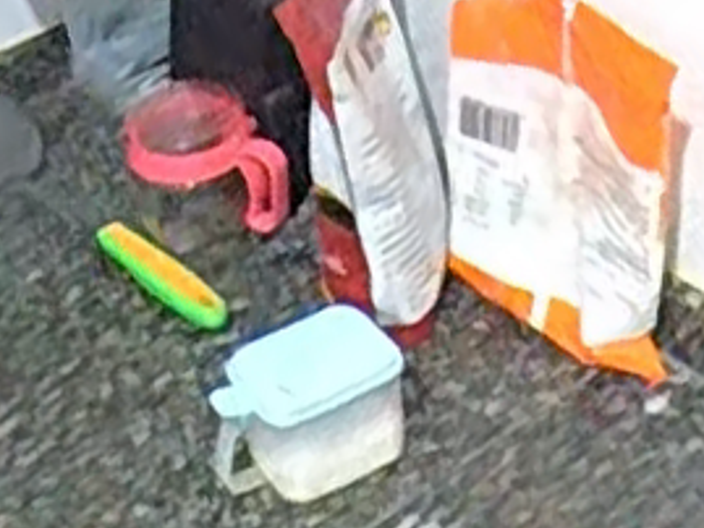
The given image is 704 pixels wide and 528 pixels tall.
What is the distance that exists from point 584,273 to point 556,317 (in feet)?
0.16

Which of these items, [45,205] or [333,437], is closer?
[333,437]

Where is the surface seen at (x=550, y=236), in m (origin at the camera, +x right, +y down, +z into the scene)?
(0.114, -0.016, 0.870)

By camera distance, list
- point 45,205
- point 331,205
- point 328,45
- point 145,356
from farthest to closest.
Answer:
1. point 45,205
2. point 145,356
3. point 331,205
4. point 328,45

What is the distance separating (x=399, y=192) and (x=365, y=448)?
0.14 metres

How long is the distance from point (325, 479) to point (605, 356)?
173 mm

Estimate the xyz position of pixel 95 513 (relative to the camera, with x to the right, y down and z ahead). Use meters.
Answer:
(-0.146, 0.142, 0.853)

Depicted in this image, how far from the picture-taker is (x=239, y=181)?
3.179ft

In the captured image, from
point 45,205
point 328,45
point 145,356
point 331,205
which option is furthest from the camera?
point 45,205

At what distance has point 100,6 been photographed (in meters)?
1.11

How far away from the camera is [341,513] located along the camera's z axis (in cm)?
82.4

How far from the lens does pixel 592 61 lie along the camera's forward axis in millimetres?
760

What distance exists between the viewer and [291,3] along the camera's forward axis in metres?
0.75

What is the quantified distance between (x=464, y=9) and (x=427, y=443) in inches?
9.54

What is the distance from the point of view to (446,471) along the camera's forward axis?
0.84 m

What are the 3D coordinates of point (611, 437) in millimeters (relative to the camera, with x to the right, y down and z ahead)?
(143, 96, 839)

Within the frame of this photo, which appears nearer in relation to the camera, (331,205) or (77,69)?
(331,205)

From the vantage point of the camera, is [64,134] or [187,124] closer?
[187,124]

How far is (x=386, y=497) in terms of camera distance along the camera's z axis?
83.1 centimetres

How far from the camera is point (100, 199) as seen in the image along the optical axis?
105.2cm

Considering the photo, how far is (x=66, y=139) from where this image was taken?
3.704 ft

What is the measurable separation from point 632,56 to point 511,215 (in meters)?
0.17

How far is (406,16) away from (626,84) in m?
0.20
